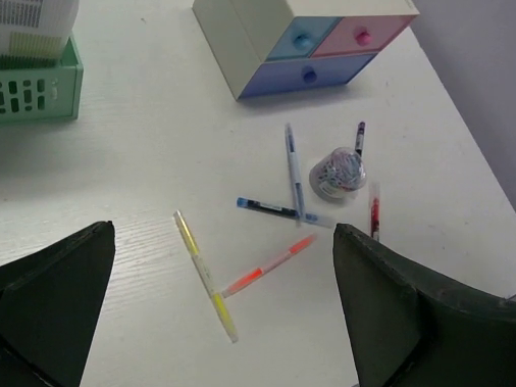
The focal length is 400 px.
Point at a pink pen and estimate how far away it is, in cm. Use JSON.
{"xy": [306, 242], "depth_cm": 51.0}
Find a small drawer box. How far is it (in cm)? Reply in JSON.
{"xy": [295, 76], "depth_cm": 56.8}
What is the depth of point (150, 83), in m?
0.514
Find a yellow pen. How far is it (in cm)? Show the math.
Pixel: (217, 300)
Opposite edges: (175, 212), (236, 340)
Size in pixels = sqrt((236 - 175)^2 + (340 - 212)^2) = 142 px
Physical size: about 15.4 cm
Depth = focal length * physical size / size in pixels = 400 * 15.4 / 142 = 43.4 cm
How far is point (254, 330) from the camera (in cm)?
43.9
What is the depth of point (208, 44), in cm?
58.2
